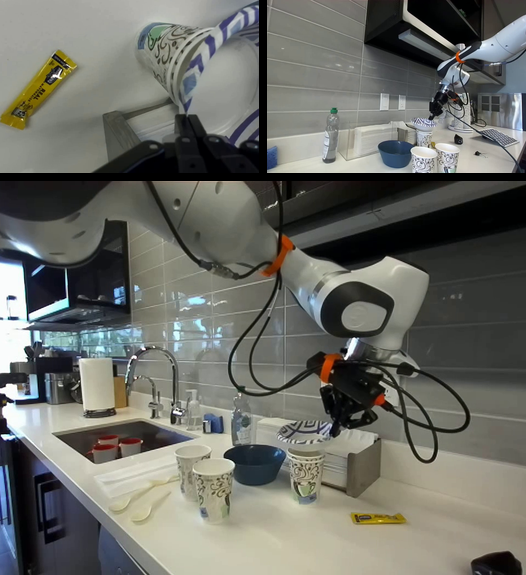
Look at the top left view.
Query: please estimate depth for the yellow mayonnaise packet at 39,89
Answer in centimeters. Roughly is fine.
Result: Its depth is about 28 centimeters.
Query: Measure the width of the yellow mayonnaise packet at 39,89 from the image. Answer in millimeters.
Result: Roughly 27 millimeters.
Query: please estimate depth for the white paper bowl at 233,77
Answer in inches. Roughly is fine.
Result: The white paper bowl at 233,77 sits about 9 inches away.
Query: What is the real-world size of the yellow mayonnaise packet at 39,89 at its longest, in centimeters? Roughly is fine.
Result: 11 centimeters end to end.
